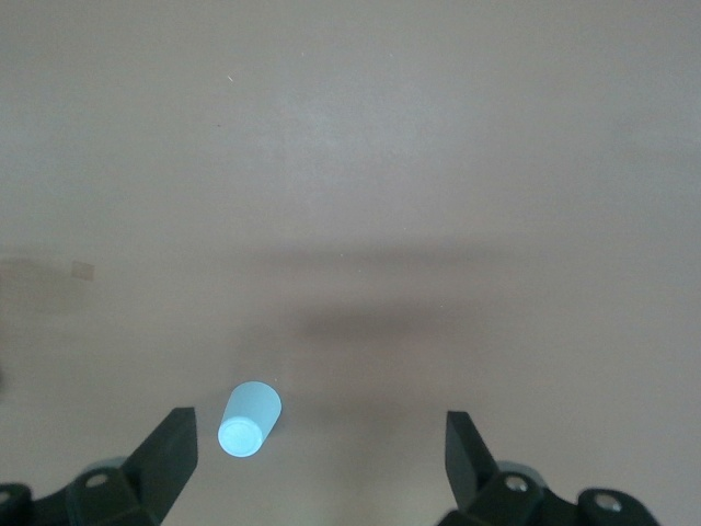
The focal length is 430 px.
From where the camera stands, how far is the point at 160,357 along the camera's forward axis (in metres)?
0.599

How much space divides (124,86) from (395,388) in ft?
1.765

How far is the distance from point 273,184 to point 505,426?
1.567ft

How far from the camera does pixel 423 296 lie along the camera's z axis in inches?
22.80

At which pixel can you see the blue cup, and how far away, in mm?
[250,420], 530 mm

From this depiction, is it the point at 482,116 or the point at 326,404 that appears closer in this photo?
the point at 482,116

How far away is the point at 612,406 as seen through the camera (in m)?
0.611

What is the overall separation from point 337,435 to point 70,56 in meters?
0.615

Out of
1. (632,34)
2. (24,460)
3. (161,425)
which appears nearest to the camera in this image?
(161,425)

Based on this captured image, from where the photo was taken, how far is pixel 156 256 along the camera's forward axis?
0.570 metres

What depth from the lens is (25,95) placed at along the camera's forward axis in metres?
0.530

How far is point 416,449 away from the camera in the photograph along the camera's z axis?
24.65 inches

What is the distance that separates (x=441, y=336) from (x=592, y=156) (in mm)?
307

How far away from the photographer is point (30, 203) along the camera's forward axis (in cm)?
55.7

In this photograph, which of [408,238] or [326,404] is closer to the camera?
[408,238]

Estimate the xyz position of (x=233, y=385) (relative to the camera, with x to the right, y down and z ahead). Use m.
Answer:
(-0.171, 0.173, 0.607)

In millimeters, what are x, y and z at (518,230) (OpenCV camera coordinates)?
(220, -45, 562)

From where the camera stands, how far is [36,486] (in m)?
0.638
